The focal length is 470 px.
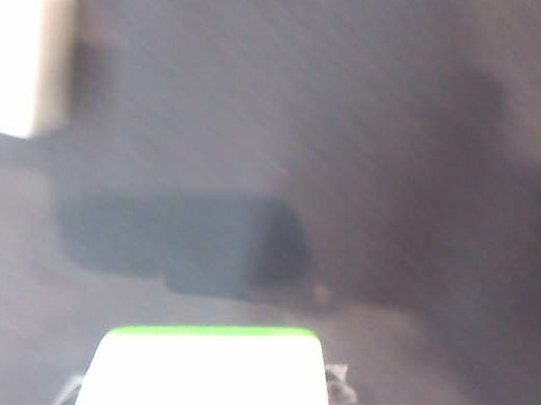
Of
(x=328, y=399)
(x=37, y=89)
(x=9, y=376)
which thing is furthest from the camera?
(x=9, y=376)

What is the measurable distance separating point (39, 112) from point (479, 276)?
0.404 ft

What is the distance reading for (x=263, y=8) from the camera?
11.4 centimetres

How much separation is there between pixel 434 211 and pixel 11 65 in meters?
0.109

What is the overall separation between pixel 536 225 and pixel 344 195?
0.163ft

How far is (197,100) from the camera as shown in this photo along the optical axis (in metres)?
0.124

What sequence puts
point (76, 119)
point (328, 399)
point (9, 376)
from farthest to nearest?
point (9, 376) > point (76, 119) > point (328, 399)

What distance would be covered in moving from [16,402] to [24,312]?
4.2 cm

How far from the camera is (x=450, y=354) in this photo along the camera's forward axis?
0.141m

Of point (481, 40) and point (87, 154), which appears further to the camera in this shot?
point (87, 154)

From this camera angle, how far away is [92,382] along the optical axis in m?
0.087

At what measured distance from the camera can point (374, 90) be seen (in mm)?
118

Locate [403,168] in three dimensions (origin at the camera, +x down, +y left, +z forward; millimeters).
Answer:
(-9, -35, 124)

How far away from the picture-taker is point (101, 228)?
0.142 m

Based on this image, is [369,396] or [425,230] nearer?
[425,230]

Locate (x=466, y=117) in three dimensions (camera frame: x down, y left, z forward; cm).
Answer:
(-2.1, -4.8, 11.7)

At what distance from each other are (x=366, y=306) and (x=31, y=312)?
4.34 inches

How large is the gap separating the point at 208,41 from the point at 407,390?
11.8cm

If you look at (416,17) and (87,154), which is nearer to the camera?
(416,17)

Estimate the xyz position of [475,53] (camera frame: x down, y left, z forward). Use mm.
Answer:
(-35, -48, 112)

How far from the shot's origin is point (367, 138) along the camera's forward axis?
0.122 meters

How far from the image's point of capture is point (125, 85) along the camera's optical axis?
12.5cm

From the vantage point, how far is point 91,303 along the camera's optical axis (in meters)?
0.152
